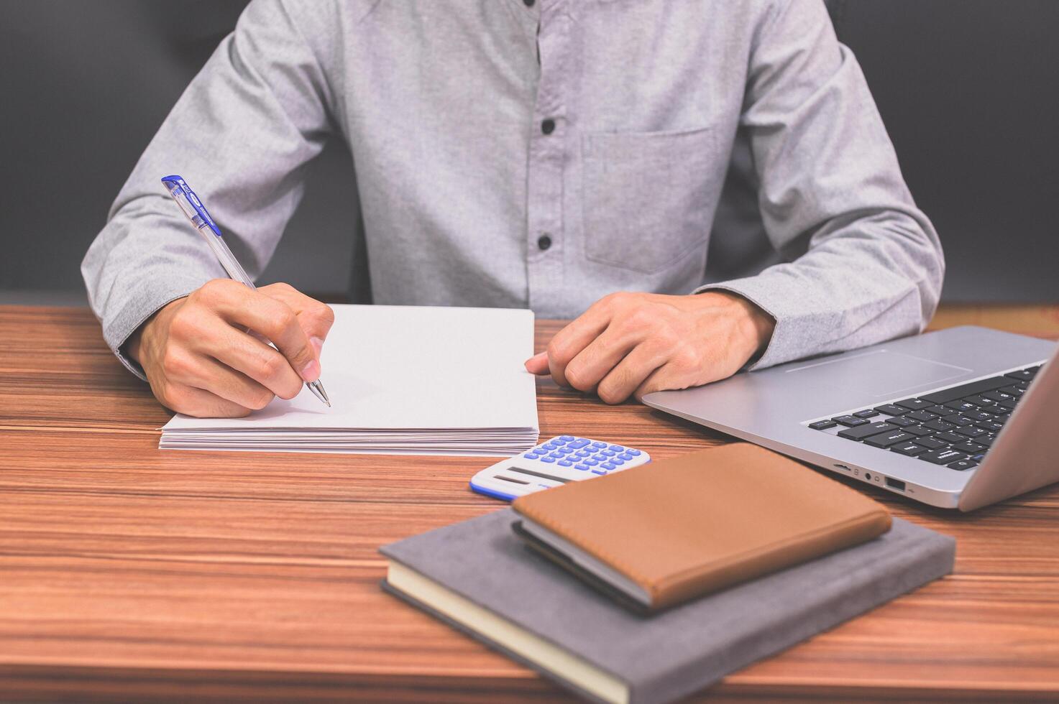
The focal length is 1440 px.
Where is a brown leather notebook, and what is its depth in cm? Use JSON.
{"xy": [697, 522], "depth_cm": 60.2}
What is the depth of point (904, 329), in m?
0.981
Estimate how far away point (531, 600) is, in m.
0.581
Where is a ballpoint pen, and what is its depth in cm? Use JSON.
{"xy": [219, 246], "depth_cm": 83.6}
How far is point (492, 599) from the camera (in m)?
0.582
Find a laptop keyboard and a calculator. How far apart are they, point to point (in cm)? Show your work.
Laptop keyboard: at (938, 420), depth ≈ 78.0 cm
Calculator: at (555, 467), depth ≈ 72.0 cm
Gap in the image plane ≈ 21.0 cm
Depth gap = 78.0 - 72.0 = 6.0 cm
Distance = sqrt(gap in the image plane^2 + depth gap^2) = sqrt(21.0^2 + 6.0^2) = 21.8 cm
